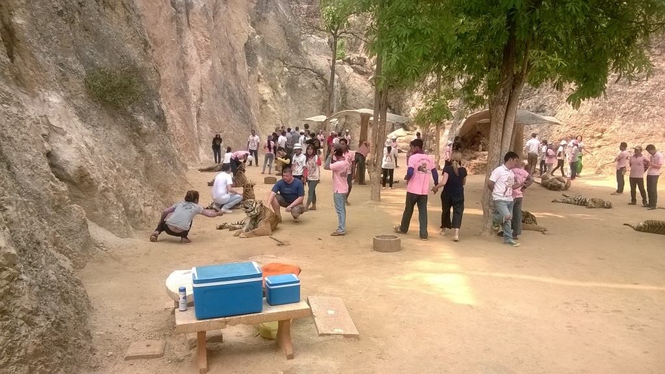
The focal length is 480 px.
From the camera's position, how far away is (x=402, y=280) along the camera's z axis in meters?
6.32

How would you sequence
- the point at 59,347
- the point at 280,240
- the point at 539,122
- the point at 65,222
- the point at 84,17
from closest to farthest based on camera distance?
the point at 59,347 < the point at 65,222 < the point at 280,240 < the point at 84,17 < the point at 539,122

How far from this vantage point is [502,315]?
5180mm

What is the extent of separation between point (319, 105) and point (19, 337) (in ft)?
109

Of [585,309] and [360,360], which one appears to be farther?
[585,309]

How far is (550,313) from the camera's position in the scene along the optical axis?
527 centimetres

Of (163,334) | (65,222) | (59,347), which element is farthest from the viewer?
(65,222)

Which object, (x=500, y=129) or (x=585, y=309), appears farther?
(x=500, y=129)

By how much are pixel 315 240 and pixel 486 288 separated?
11.0 feet

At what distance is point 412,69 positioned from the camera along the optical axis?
27.0ft

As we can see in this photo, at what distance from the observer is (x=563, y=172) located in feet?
65.2

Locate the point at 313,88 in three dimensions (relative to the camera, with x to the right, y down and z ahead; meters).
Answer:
(-1.42, -7.29, 35.44)

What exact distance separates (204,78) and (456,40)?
53.9 feet

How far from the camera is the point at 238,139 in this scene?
24812mm

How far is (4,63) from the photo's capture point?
22.6 feet

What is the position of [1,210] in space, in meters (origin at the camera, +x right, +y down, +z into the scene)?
(-2.70, 0.19, 3.92)

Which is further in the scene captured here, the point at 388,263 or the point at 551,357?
the point at 388,263

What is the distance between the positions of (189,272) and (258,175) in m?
13.1

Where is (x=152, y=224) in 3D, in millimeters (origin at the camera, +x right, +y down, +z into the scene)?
(-3393, 697, 9031)

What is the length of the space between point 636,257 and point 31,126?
9539 mm

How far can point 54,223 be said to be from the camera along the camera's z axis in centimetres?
605

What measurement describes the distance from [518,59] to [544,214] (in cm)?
481

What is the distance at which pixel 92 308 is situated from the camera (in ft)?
16.3
